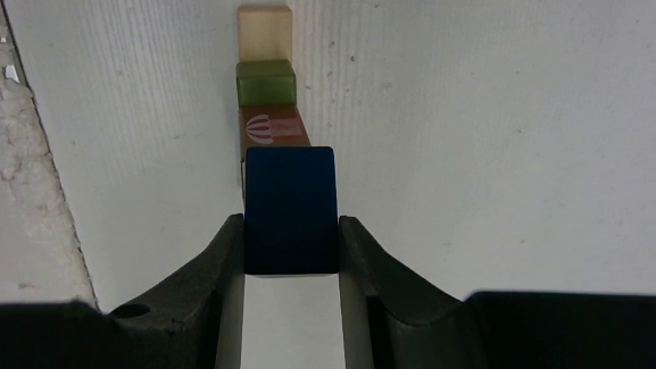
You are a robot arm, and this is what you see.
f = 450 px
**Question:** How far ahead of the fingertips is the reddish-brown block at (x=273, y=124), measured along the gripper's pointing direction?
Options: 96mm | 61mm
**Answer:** 61mm

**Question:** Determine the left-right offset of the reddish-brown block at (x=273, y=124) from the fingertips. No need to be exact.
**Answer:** 11mm left.

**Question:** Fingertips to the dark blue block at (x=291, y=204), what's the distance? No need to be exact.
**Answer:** 15mm.

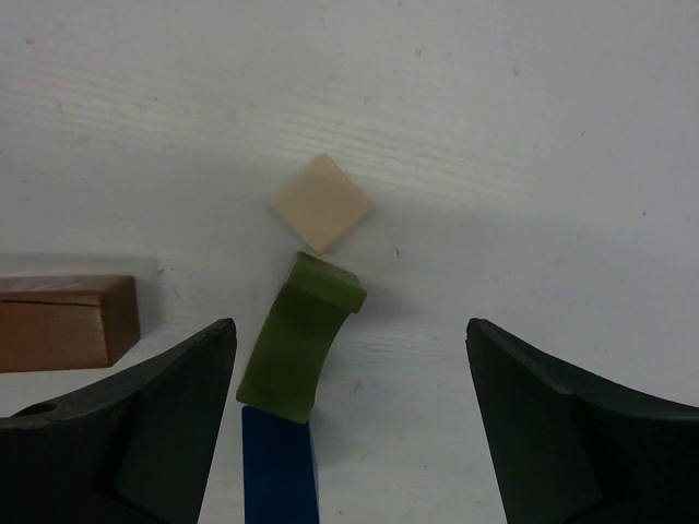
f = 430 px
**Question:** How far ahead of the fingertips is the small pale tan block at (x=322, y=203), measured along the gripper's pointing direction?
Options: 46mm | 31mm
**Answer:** 46mm

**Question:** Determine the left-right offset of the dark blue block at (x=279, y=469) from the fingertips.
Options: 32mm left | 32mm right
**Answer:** 32mm left

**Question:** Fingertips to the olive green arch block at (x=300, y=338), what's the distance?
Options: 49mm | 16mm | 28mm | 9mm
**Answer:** 28mm

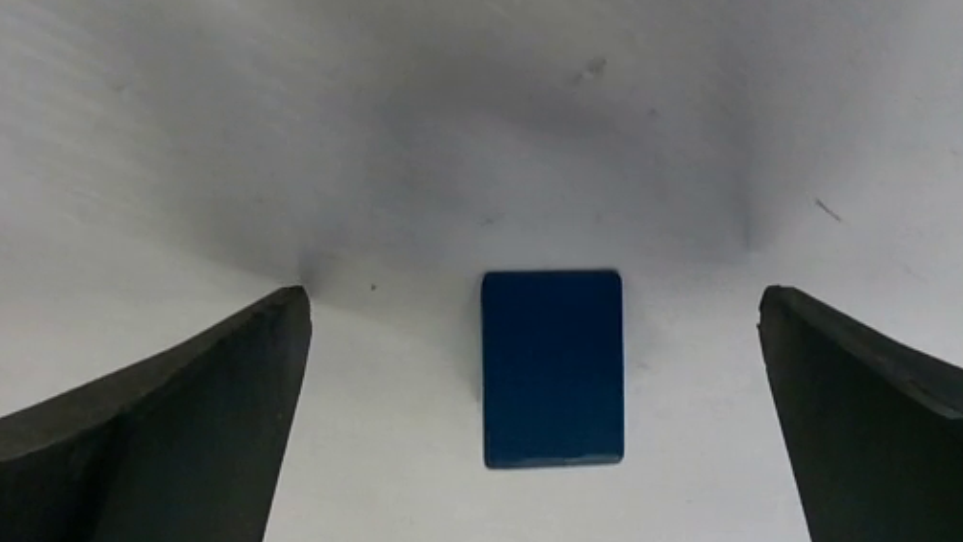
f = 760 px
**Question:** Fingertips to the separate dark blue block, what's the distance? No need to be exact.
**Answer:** 19mm.

